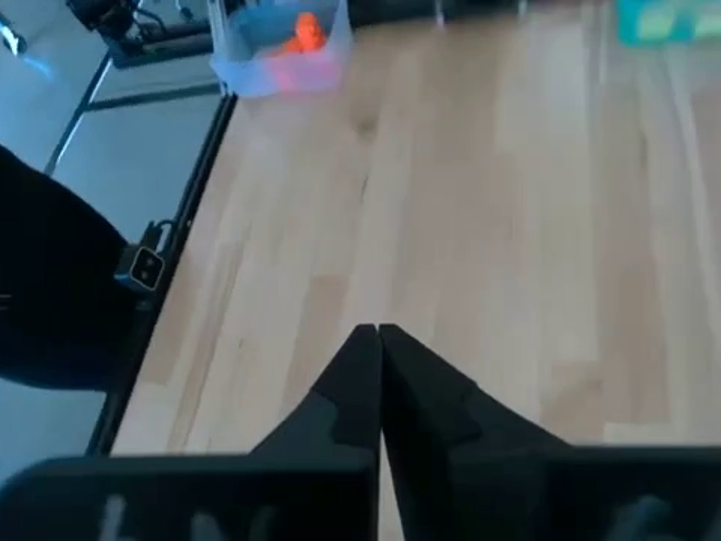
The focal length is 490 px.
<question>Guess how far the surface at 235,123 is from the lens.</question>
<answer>Approximately 70.2 centimetres.</answer>
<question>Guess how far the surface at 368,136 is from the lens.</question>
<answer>Approximately 61.4 centimetres.</answer>
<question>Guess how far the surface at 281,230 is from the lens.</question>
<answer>Approximately 58.2 centimetres.</answer>
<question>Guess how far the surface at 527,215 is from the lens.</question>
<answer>Approximately 50.0 centimetres.</answer>
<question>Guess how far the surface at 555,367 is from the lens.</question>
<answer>Approximately 42.5 centimetres.</answer>
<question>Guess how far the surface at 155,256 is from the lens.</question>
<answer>Approximately 58.1 centimetres.</answer>
